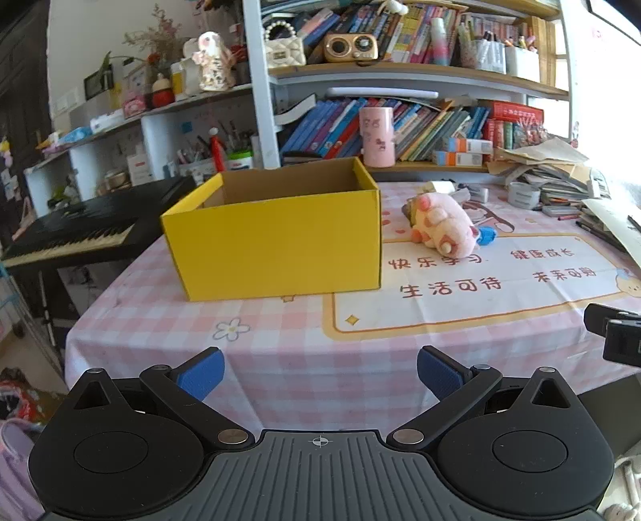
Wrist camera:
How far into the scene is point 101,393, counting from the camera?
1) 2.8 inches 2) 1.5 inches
1
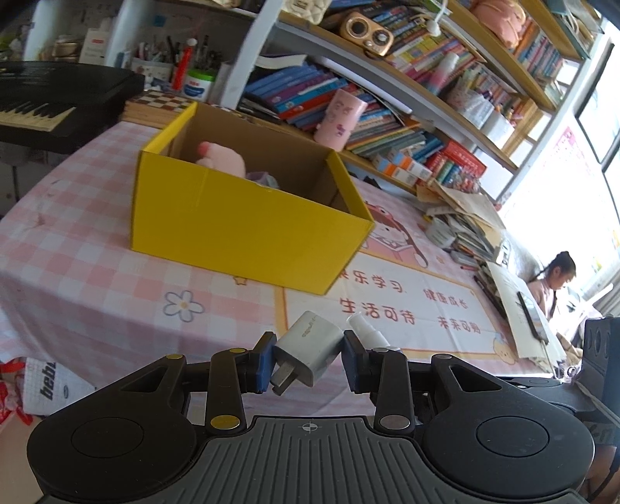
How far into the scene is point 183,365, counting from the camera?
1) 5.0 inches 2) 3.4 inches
2
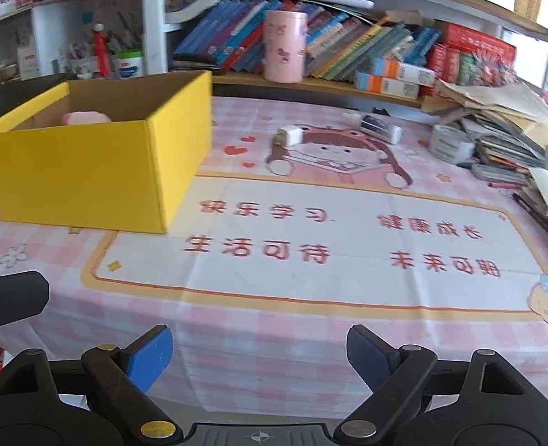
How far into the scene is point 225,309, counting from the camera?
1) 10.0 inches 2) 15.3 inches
1
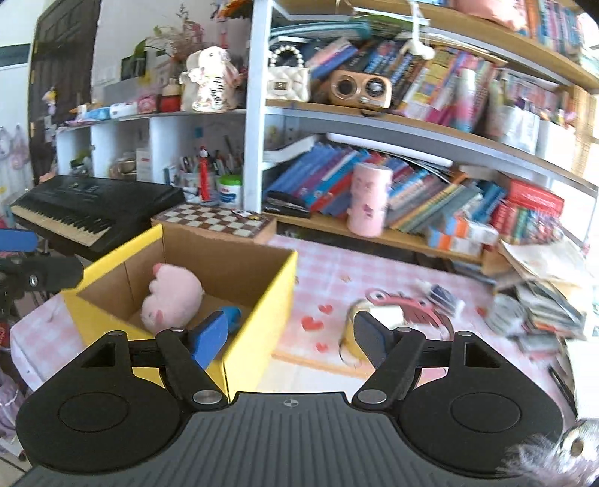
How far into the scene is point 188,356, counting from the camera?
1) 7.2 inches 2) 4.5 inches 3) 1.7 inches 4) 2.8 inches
4
